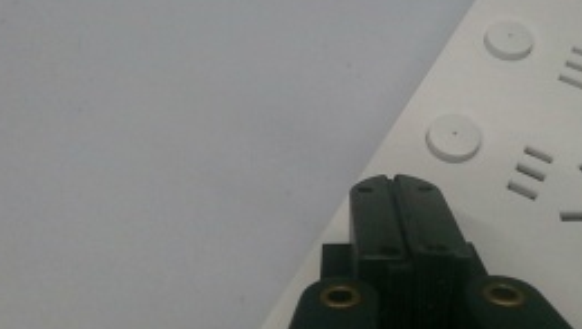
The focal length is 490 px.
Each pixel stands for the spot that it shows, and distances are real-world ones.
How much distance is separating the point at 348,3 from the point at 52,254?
5.94 inches

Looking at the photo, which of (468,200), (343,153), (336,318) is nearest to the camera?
(336,318)

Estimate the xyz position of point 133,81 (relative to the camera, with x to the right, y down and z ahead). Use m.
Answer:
(-0.062, -0.032, 0.200)

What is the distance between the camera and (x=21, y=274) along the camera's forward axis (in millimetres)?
159

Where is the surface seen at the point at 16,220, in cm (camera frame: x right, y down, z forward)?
(-9.1, 1.9, 17.0)

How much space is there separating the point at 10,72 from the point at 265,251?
0.134m

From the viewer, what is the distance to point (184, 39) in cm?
21.0

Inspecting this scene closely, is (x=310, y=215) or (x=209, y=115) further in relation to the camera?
(x=209, y=115)

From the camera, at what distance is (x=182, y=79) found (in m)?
0.198

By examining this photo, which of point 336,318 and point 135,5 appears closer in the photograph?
point 336,318

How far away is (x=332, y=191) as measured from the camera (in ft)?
0.539

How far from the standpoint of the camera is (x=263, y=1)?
218mm

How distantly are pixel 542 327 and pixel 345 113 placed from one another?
128 mm

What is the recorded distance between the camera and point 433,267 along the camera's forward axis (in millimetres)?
74

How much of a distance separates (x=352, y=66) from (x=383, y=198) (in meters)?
0.109

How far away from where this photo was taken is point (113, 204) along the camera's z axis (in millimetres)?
170

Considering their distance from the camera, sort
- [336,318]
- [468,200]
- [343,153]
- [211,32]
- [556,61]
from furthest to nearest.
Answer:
1. [211,32]
2. [343,153]
3. [556,61]
4. [468,200]
5. [336,318]

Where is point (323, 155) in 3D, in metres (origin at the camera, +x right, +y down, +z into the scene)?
(0.012, -0.003, 0.172)

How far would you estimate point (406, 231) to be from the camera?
0.271 feet

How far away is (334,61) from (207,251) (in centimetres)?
9.1

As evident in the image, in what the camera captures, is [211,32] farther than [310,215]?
Yes

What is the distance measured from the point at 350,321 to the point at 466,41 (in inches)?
4.69

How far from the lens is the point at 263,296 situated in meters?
0.147
